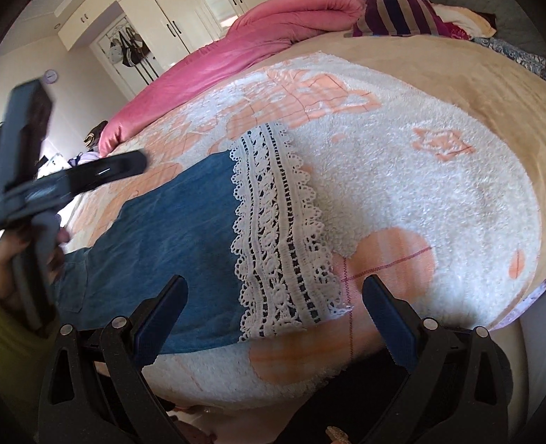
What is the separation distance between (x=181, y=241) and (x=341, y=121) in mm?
212

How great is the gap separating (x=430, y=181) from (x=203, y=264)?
7.46 inches

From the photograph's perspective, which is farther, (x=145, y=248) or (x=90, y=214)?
(x=90, y=214)

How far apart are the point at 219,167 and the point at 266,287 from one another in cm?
15.8

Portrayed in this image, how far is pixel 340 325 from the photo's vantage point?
0.11m

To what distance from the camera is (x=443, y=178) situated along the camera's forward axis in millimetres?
125

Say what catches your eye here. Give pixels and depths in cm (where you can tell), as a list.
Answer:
- lace hem (277, 240)
- pants (175, 219): 21.9 cm

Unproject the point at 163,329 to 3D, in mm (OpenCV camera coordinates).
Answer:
(-47, 46, 75)

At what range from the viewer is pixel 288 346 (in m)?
0.12

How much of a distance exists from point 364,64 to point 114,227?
55.4 cm

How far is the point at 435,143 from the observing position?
14.5 cm

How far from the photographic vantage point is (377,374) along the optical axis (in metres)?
0.09

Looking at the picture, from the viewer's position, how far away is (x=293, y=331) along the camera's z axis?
0.12 metres

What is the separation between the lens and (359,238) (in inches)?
5.12

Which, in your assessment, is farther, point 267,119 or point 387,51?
point 387,51

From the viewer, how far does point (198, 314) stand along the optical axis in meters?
0.14

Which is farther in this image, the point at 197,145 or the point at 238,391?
the point at 197,145

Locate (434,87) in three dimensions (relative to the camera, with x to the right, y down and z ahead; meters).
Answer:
(0.236, -0.195, 0.199)
